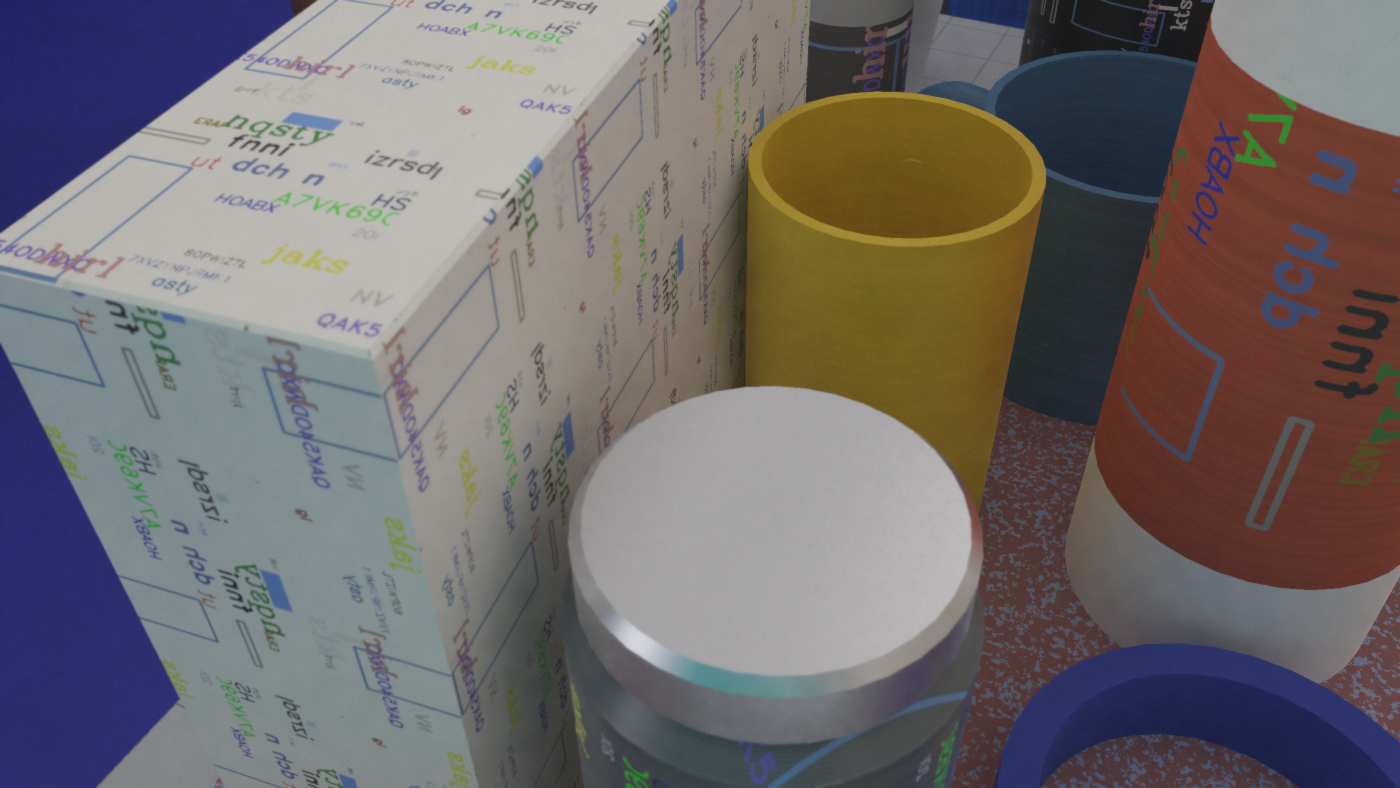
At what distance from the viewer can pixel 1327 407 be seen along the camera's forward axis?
0.24m

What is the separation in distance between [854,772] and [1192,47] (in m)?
0.31

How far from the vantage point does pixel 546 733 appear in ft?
0.77

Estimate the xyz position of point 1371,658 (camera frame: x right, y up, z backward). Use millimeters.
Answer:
(167, -66, -305)

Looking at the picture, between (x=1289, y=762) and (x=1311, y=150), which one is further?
(x=1289, y=762)

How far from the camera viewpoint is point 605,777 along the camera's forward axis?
0.19 metres

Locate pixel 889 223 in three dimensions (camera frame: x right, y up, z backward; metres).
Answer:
(0.051, 0.045, -0.327)

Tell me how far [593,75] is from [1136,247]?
0.612 feet

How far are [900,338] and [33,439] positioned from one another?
122.8 cm

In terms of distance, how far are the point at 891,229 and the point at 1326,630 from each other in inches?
5.63

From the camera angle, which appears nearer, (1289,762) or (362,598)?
(362,598)

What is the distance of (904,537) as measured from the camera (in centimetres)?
18.0

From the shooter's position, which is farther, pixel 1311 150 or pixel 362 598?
pixel 1311 150

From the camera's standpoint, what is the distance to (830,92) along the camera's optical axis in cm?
42.2

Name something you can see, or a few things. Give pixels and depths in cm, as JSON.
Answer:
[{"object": "jar", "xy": [772, 599], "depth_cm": 17.1}]

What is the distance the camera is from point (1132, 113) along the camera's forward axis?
39.0cm

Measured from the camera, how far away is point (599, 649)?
0.583 feet

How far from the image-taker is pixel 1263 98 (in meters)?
0.22
